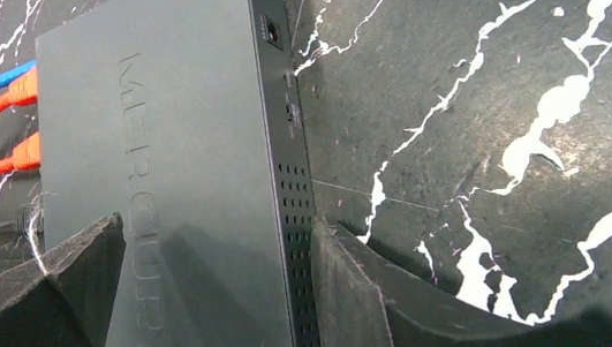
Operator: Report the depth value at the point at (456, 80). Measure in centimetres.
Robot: 14.4
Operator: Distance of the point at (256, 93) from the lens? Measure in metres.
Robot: 0.141
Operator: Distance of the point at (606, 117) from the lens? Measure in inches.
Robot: 5.1
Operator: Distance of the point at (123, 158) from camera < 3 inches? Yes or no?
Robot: No
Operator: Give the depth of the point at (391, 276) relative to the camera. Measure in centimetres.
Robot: 9.9
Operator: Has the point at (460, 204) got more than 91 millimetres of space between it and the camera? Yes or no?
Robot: Yes
